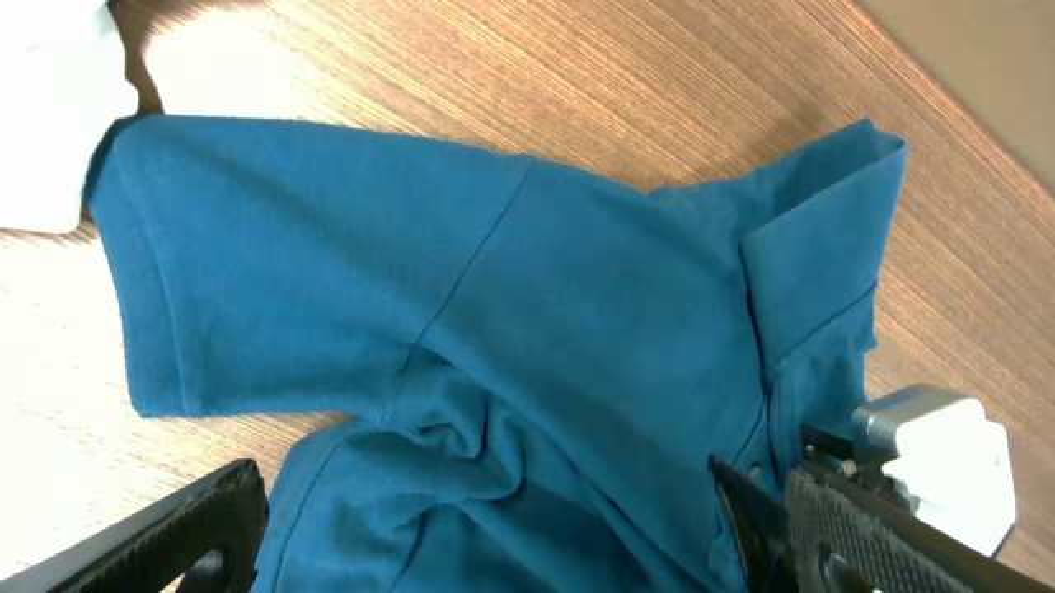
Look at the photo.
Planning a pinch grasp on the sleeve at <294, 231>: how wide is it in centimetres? 15.5 cm
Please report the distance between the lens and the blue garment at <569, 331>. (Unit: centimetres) 28.3 cm
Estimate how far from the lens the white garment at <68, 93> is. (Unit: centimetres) 22.6 cm
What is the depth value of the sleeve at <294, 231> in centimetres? 24.3 cm
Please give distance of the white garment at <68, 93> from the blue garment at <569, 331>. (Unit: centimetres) 24.9 cm
